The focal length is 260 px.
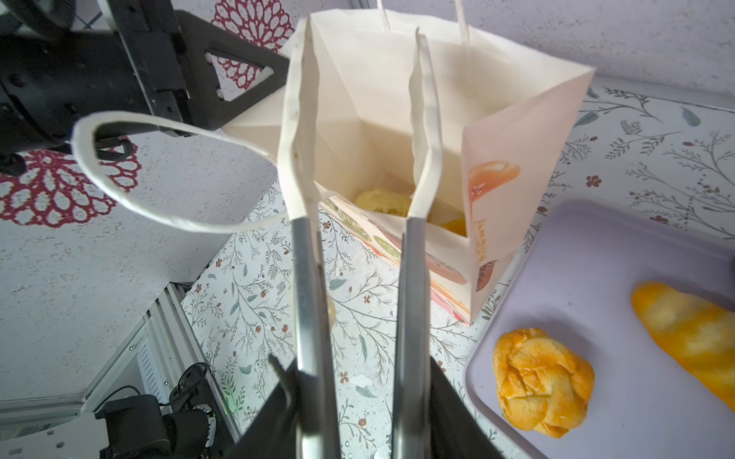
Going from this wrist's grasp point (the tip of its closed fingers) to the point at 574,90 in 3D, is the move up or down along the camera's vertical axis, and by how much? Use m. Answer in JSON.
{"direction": "up", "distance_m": 0.109}

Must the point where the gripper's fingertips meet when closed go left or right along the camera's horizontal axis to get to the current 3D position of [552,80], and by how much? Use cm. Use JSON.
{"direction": "right", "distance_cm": 9.6}

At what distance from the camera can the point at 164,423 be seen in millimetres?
353

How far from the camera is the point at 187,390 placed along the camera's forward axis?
1.360ft

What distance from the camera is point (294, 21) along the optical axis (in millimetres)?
533

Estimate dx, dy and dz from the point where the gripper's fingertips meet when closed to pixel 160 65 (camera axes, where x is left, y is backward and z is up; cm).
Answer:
(11.7, -5.3, 13.6)

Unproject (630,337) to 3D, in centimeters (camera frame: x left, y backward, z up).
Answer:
(-27.1, -26.1, -10.8)

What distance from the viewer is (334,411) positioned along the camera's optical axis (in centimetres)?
7.2

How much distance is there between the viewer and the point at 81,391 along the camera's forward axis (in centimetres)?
55.7

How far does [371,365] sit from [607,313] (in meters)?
0.279

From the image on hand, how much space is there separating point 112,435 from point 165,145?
0.413m

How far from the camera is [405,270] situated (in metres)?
0.079

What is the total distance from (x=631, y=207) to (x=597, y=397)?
8.17 inches

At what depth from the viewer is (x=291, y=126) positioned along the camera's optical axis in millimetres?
100

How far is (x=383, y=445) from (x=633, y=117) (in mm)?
513

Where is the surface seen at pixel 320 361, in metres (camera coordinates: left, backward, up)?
(0.012, -0.072, -0.036)

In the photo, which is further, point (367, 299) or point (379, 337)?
point (367, 299)

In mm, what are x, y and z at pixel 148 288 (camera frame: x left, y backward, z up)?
(475, -563, -132)

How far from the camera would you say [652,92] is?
0.352 metres

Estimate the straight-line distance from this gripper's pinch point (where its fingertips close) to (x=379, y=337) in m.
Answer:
0.287

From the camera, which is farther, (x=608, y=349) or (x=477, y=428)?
(x=608, y=349)

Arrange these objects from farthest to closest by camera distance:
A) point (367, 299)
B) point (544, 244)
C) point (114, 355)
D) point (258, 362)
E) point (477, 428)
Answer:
point (114, 355)
point (258, 362)
point (367, 299)
point (544, 244)
point (477, 428)

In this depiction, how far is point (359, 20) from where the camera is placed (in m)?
0.193

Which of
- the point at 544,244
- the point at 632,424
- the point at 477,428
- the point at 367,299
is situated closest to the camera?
the point at 477,428

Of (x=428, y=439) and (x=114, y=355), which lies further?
(x=114, y=355)

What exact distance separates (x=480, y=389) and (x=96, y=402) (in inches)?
29.59

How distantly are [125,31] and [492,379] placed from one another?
40.8 cm
